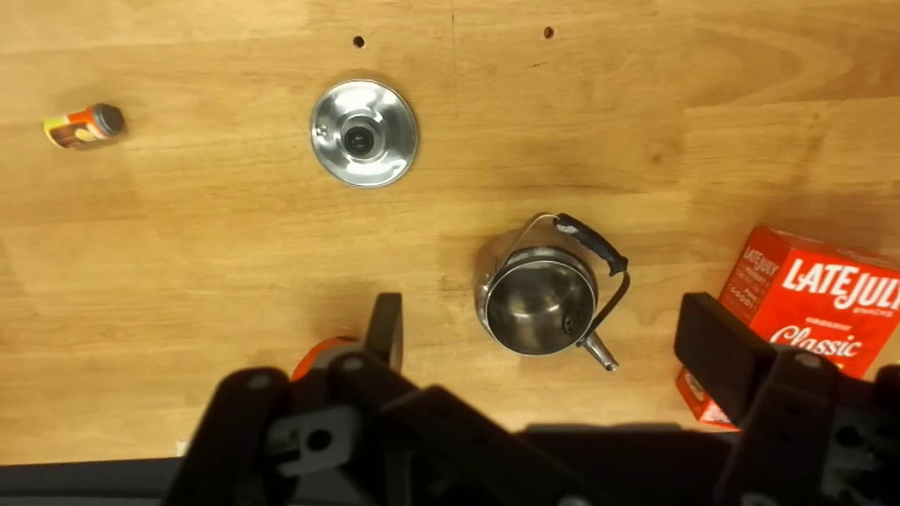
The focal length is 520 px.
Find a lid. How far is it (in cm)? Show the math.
Position in the image: (337, 154)
Opposite edges: (364, 79), (364, 187)
Size in pixels = 187 - 79 = 108 px
Actual size ≈ 9.4 cm
Distance = focal length * actual size / size in pixels = 520 * 9.4 / 108 = 45.3 cm
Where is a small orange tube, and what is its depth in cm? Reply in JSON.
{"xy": [84, 126], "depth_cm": 43.4}
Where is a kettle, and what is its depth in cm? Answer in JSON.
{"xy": [521, 317], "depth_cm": 48.6}
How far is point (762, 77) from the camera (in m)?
0.45
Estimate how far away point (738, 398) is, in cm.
13.0
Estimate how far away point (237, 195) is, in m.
0.49
